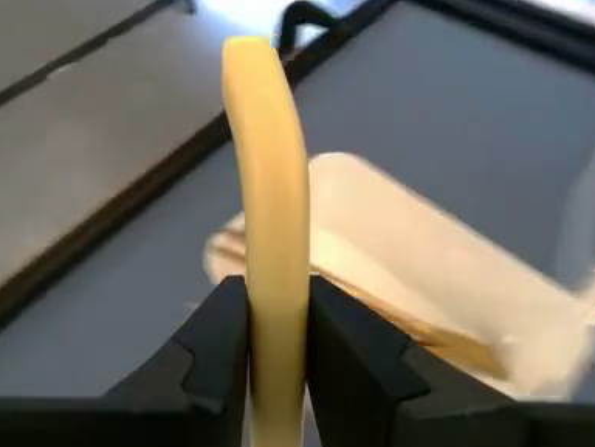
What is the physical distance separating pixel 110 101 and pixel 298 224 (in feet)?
5.974

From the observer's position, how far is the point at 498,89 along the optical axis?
565 mm

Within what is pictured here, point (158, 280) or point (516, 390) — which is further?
point (158, 280)

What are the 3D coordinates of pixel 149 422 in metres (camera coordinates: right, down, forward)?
(-0.010, 0.014, 0.034)

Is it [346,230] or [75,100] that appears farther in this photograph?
[75,100]

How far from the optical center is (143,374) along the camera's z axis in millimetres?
62

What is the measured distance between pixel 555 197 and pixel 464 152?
86 millimetres

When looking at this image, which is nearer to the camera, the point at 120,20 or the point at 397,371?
the point at 397,371

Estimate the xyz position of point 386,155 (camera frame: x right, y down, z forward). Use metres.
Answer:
(0.081, -0.063, 0.485)

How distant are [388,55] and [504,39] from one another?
150 millimetres

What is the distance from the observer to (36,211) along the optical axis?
4.562 ft

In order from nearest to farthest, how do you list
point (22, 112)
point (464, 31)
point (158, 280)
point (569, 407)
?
point (569, 407) < point (158, 280) < point (464, 31) < point (22, 112)

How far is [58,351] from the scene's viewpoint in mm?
328

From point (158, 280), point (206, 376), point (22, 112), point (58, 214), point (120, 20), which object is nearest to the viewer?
point (206, 376)

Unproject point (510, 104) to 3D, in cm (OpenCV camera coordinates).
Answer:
(21.8, -12.4, 55.3)

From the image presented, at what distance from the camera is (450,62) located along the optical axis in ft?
1.922

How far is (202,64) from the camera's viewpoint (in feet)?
6.269

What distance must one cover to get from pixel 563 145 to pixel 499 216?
0.127 m

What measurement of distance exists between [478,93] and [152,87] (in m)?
1.485

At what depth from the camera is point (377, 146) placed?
1.612ft

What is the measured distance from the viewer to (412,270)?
38.5 centimetres

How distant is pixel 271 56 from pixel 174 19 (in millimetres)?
2231

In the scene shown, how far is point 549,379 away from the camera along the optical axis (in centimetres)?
29.8
